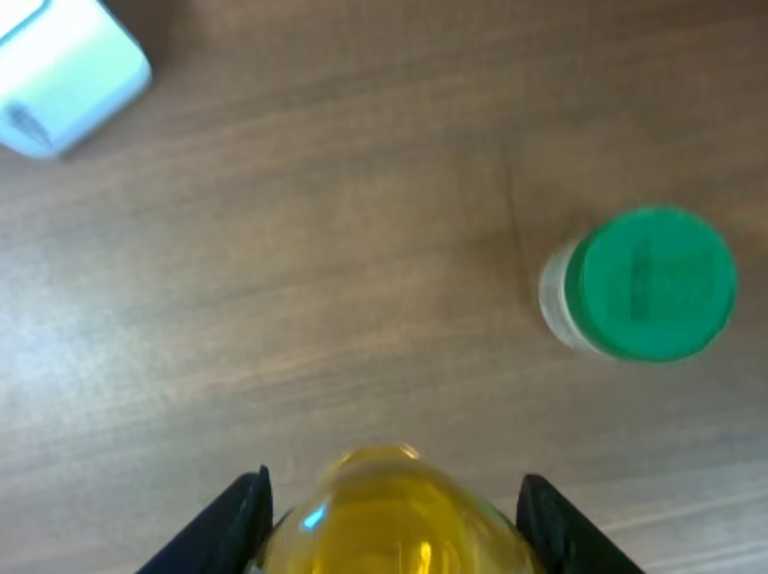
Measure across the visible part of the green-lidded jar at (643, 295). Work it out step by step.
Actual size ~ 6.3 cm
Edges: (604, 224), (678, 358)
Size in pixels = sqrt((678 - 604)**2 + (358 - 224)**2) = 153 px
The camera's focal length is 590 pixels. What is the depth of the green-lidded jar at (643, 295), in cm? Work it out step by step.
Depth = focal length * actual size / size in pixels = 590 * 6.3 / 153 = 24.3 cm
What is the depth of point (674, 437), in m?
0.319
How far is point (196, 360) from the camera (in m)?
0.332
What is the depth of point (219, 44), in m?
0.343
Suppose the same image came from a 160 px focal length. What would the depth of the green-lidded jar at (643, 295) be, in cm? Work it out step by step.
Depth = focal length * actual size / size in pixels = 160 * 6.3 / 153 = 6.6 cm
